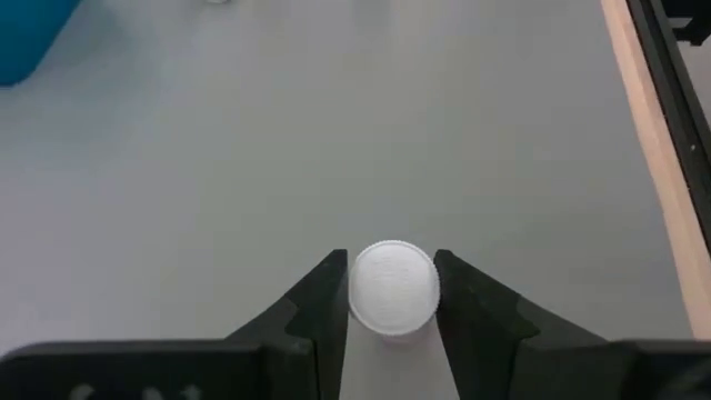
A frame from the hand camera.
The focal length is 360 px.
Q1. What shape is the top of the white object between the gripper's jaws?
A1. It is round, like a circle.

Q2. Would you say the point at column 41, row 221 sits under 10 in away from the camera? Return a boolean.
A2. true

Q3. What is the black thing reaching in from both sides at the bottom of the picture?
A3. It is a gripper with two jaws.

Q4. I need to know which of the point at column 1, row 232 and the point at column 572, row 298 is farther from the camera.
A4. the point at column 1, row 232

Q5. Estimate the distance between the camera and the medicine bottle at column 391, row 286. Report lengths in inches. No need to be exact.
A5. 4 in

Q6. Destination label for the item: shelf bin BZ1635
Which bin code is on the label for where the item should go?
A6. BZ1635

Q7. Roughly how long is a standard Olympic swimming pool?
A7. An Olympic swimming pool is 50 metres long.

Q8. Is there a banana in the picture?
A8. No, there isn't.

